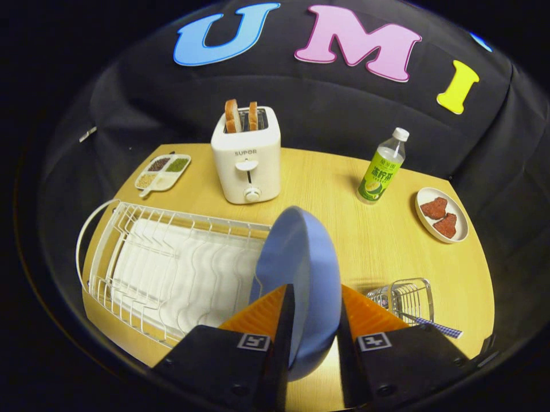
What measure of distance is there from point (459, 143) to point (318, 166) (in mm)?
676

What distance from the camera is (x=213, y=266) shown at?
29.3 cm

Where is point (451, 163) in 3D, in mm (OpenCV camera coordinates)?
(791, -249, 556)

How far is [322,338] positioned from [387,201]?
428 mm

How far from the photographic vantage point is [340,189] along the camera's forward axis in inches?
16.94

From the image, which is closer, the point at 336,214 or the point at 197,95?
the point at 336,214

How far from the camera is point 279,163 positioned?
342mm

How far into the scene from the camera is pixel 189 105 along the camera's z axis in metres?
0.482

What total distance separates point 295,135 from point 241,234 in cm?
41.2

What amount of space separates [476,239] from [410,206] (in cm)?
28.4

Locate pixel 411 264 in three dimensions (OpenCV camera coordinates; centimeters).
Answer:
(26.9, 13.6, 28.7)

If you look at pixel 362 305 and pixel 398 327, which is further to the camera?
pixel 362 305

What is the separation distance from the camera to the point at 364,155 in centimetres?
60.0

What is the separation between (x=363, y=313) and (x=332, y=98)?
1.882 feet

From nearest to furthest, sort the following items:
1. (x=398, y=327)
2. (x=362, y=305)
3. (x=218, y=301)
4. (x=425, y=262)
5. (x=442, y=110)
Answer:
(x=398, y=327), (x=362, y=305), (x=218, y=301), (x=425, y=262), (x=442, y=110)

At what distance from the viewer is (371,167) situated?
34.2 cm

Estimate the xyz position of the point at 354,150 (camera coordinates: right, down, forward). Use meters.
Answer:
(0.268, -0.228, 0.590)

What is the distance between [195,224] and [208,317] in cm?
20.2

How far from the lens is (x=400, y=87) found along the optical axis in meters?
0.358

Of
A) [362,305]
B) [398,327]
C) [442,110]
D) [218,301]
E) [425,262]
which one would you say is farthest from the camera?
[442,110]

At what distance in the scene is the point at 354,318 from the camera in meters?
0.080

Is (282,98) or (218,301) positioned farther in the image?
(282,98)

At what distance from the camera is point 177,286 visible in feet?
0.865
